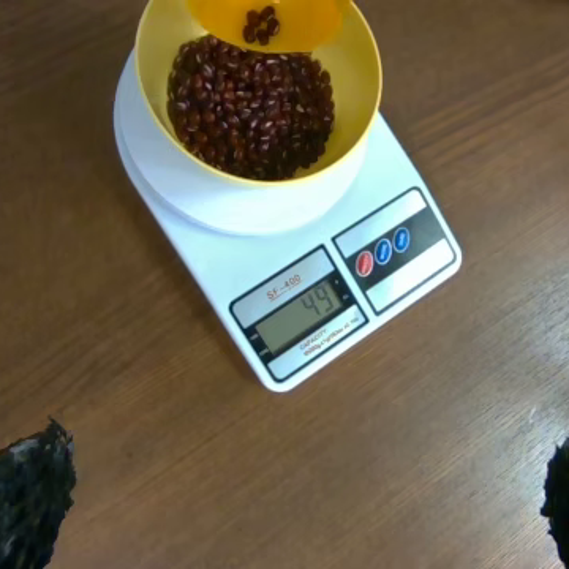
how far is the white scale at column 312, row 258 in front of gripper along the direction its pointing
8 inches from the fingertips.
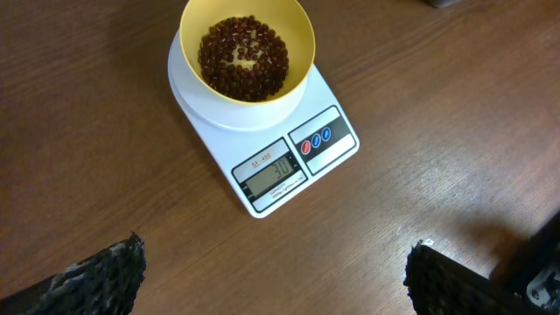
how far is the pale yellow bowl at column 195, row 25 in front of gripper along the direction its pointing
8 inches from the fingertips.
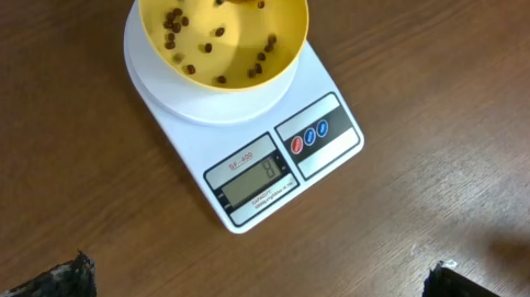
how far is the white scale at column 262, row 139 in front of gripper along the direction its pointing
8 inches from the fingertips.
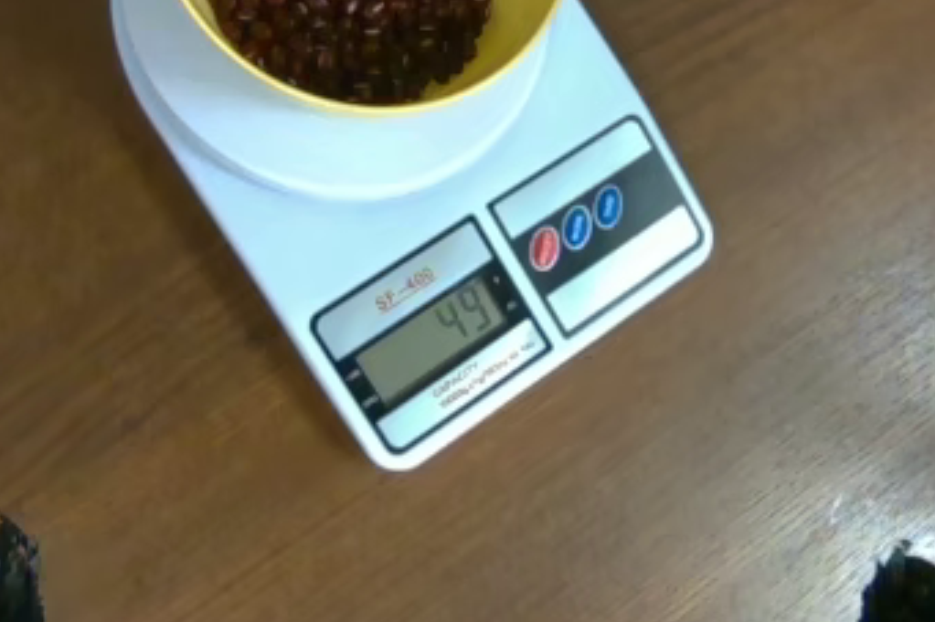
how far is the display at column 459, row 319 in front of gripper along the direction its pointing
8 inches from the fingertips.
